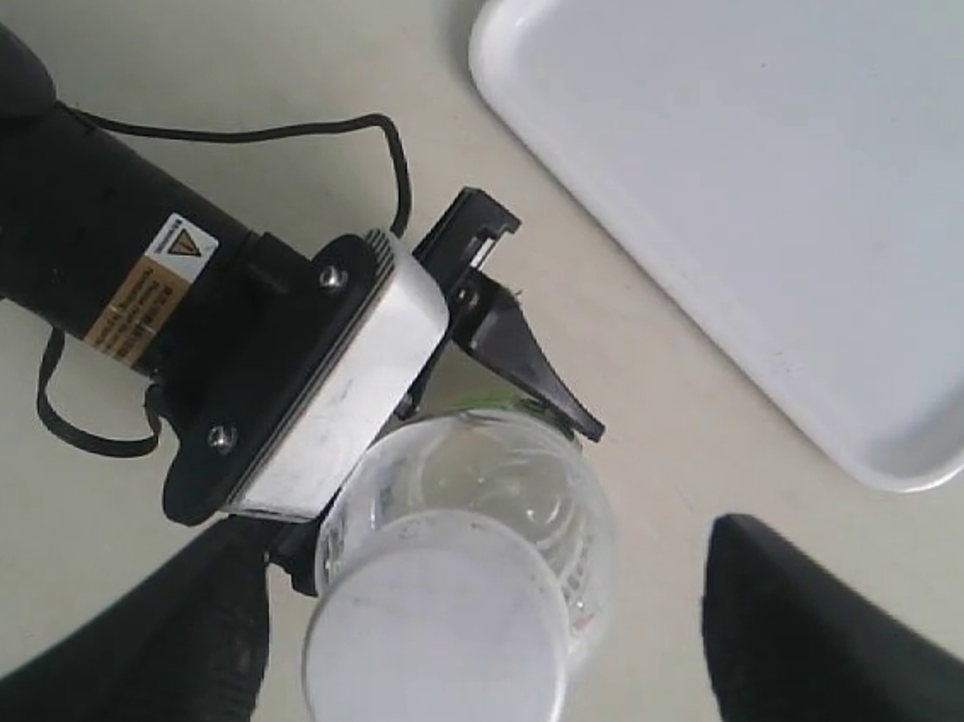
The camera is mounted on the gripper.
Which direction, right or left, takes the gripper closer to the white tray at pixel (797, 140)?
(A) left (B) right
Answer: B
camera-relative depth of the white bottle cap at pixel (438, 646) versus the white tray at pixel (797, 140): farther or closer?
(A) farther (B) closer
Answer: B
Against the white tray at pixel (797, 140), is the white bottle cap at pixel (438, 646) down or up in the picture?
(A) down (B) up
Answer: A
If the white tray at pixel (797, 140) stays put, which way does the white bottle cap at pixel (438, 646) go to reach it, right or left?
(A) right (B) left
Answer: A
